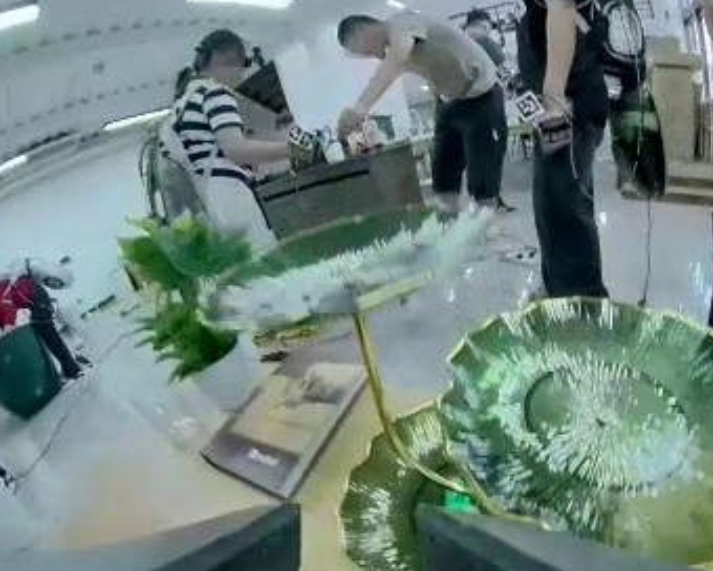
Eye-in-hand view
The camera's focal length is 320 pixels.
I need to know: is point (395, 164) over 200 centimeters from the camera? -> No
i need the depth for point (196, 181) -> Maybe 114.1 centimeters.
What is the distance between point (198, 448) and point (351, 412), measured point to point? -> That's roughly 25.9 centimeters.
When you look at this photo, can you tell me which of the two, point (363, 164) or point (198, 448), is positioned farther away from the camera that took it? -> Point (363, 164) lies farther out.
